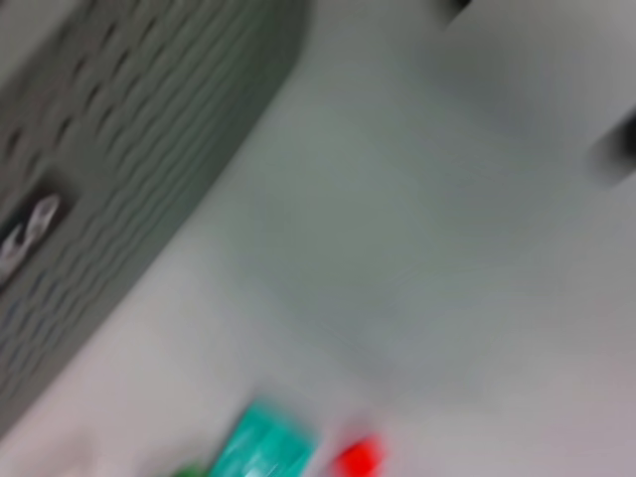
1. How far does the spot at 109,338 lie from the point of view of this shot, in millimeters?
Around 246 millimeters.
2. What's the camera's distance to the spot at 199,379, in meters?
0.244 meters.
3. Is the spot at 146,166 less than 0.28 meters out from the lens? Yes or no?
Yes
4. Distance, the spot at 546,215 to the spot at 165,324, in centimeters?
Roughly 16.8 centimeters.
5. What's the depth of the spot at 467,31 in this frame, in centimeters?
Roughly 27.9 centimeters from the viewpoint.
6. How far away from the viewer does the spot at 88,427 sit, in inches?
About 9.4 inches from the camera.
